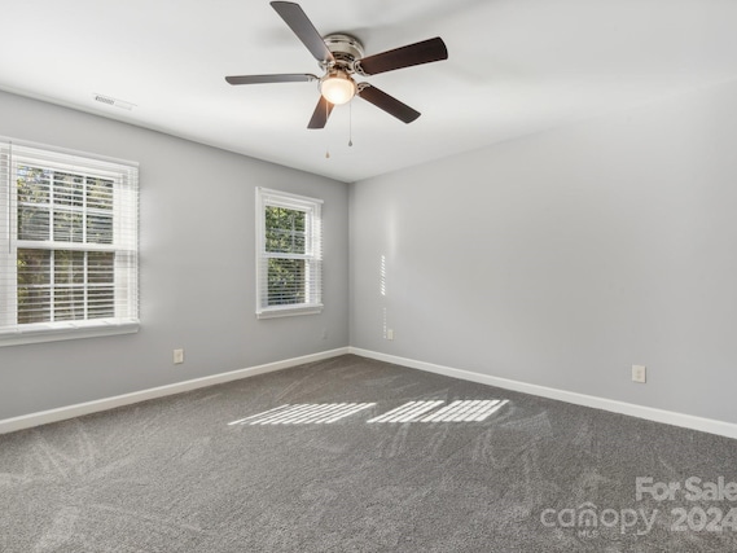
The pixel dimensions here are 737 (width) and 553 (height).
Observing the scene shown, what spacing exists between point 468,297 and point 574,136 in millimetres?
1702

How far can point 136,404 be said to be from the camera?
9.98 ft

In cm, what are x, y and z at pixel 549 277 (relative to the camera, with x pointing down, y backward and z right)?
(1, -335, 160)

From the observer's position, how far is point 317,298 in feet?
15.2

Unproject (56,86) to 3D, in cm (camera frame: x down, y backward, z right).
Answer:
(-130, -245, -212)

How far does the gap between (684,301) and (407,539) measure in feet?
8.37

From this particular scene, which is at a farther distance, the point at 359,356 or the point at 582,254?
the point at 359,356

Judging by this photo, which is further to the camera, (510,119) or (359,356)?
(359,356)

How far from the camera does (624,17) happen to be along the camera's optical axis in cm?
191

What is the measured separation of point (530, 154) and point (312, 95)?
2047mm

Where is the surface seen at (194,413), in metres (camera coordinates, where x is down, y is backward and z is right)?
(1.09, -2.89, -1.37)

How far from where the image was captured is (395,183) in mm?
4500

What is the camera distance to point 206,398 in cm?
324

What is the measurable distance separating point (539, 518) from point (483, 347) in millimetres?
2122

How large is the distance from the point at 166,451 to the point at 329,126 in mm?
2692

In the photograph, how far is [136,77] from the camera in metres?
2.37

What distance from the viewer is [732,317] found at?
256 cm

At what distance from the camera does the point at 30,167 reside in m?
2.60

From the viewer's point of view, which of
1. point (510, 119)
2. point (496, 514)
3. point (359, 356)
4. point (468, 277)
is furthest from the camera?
point (359, 356)

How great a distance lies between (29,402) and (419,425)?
9.23 feet

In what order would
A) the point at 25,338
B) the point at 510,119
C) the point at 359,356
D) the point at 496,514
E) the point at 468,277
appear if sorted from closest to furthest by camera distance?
the point at 496,514 → the point at 25,338 → the point at 510,119 → the point at 468,277 → the point at 359,356

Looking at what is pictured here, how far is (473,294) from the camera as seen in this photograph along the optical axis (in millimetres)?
3845
